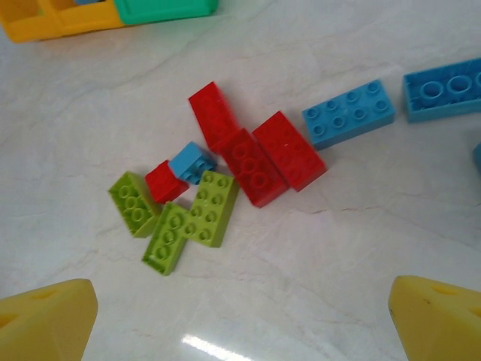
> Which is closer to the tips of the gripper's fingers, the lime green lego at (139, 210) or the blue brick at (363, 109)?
The blue brick.
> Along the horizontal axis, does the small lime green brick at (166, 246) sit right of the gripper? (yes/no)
No.
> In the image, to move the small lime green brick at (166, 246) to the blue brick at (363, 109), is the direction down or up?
Up.
